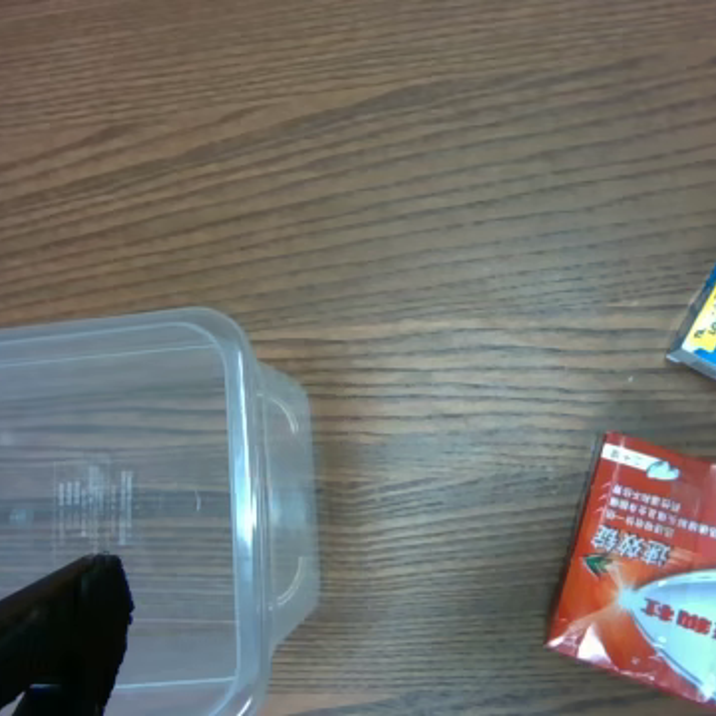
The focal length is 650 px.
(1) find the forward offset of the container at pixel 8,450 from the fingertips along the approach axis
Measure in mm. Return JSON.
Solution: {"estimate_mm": 199}
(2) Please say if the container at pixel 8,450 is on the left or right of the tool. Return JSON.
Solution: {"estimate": "left"}
